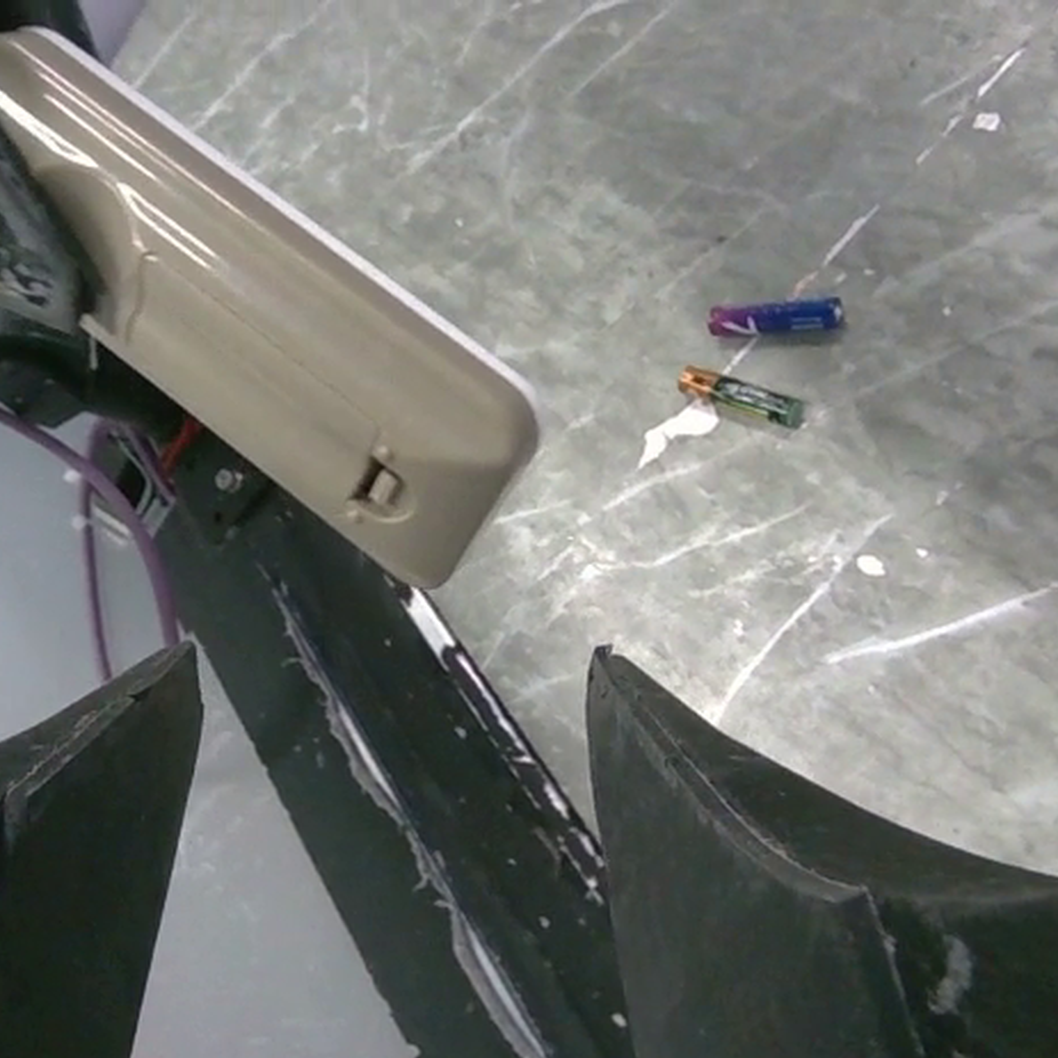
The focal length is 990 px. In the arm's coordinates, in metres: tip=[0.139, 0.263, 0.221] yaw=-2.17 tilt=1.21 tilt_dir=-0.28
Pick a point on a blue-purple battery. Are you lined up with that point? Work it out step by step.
Blue-purple battery: pixel (816, 314)
Going straight down, the gripper lands at: (852, 719)
Gap right in the picture ≈ 0.005 m (as if seen from straight overhead; perspective puts the point's pixel left of the landing spot)
Gap up in the picture ≈ 0.129 m
Picture right, in the arm's axes = (cos(yaw), sin(yaw)) = (cos(-2.17), sin(-2.17)) = (-0.564, -0.826)
Picture up, in the arm's axes = (-sin(yaw), cos(yaw)) = (0.826, -0.564)
Move = gap right × picture right + gap up × picture up = 0.005 × (-0.564, -0.826) + 0.129 × (0.826, -0.564) = (0.104, -0.077) m
Goal = tip + move = (0.139, 0.263) + (0.104, -0.077) = (0.243, 0.186) m
Distance to move = √(0.104² + (-0.077)²) = 0.129 m
Lined up (within 0.02 m)? 0.129 ≥ 0.02, so no
